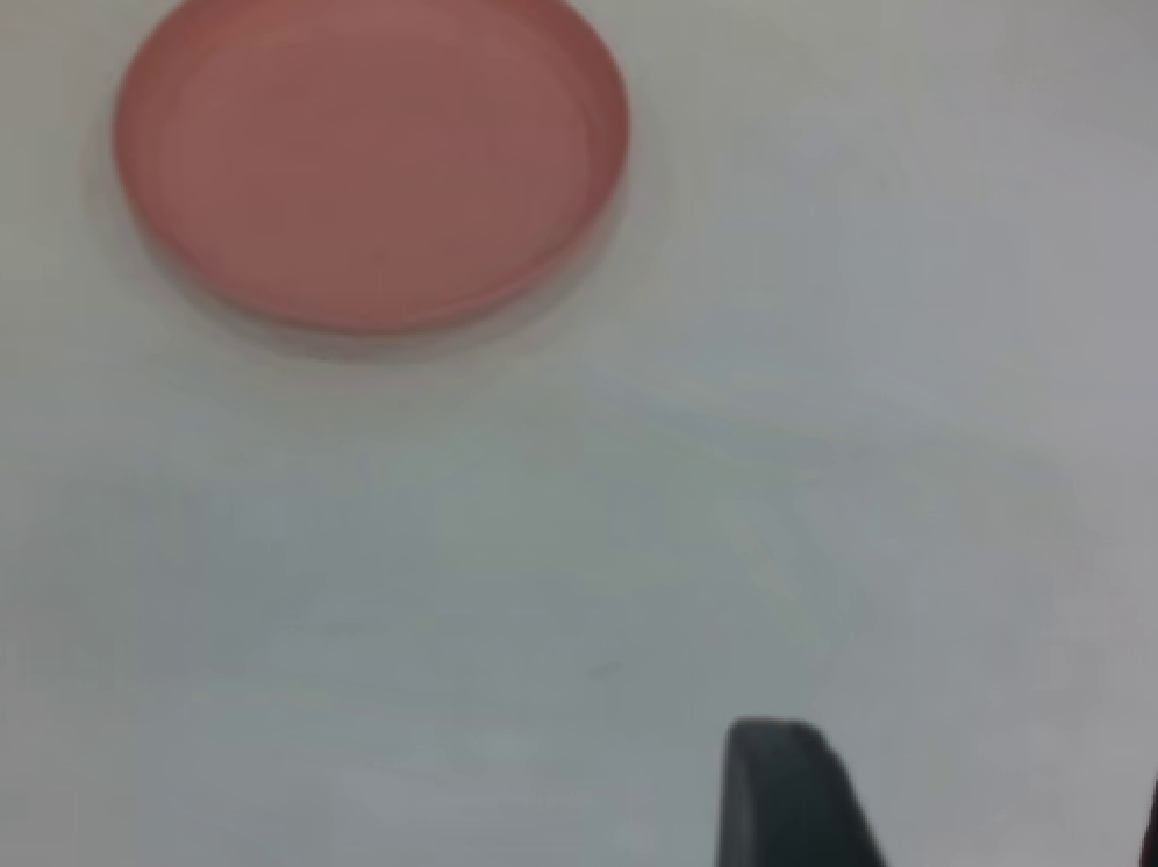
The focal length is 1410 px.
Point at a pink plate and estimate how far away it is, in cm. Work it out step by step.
Position in the image: (370, 133)
Opposite edges: (115, 137), (626, 137)
Span in pixels = 626 - 115 = 511 px
Actual span: about 20.2 cm
Distance from the camera = focal length * actual span / span in pixels = 1410 * 20.2 / 511 = 55.7 cm
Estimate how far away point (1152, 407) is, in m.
0.51
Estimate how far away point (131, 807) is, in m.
0.44
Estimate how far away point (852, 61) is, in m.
0.60
